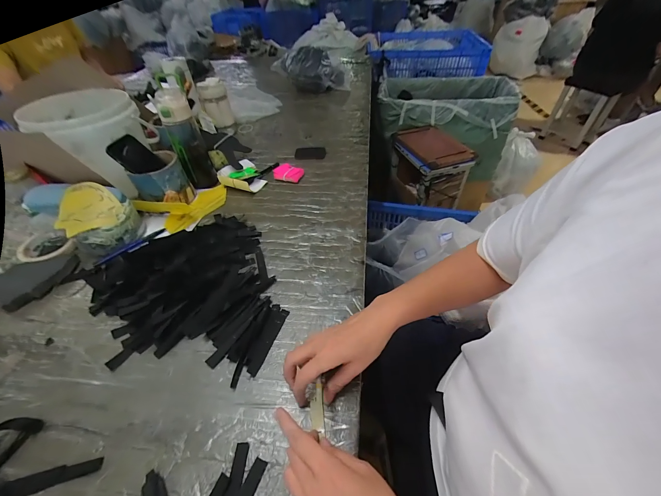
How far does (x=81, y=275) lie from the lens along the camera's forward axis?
20.80 inches

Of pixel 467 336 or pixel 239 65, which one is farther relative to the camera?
pixel 239 65

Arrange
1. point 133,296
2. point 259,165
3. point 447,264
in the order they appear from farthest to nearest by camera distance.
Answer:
point 259,165 > point 133,296 > point 447,264

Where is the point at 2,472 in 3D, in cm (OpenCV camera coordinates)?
(-37.0, 25.3, 31.4)

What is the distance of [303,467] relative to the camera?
0.26m

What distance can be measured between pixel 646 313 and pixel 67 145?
2.770ft

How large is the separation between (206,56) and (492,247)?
5.775ft

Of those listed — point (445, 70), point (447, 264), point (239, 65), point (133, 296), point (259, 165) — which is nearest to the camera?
point (447, 264)

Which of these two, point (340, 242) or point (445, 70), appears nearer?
point (340, 242)

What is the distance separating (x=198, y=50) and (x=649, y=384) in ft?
6.34

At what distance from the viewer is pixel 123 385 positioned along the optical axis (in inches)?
14.81

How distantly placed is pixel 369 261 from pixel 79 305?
20.81 inches

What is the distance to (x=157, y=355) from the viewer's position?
1.327 feet

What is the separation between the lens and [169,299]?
450mm

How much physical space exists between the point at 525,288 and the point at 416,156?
108.9cm

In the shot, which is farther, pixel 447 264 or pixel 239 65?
pixel 239 65

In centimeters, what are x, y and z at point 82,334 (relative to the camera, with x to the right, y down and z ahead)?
(-38.7, 13.5, 43.5)

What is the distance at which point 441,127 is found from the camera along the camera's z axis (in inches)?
54.26

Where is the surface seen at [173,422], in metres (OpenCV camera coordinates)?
(-0.193, 0.215, 0.344)

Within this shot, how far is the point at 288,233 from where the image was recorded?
0.58 m

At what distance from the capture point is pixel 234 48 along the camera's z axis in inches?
63.60

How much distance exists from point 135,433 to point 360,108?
1.11 m

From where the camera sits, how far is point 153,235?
0.58 meters
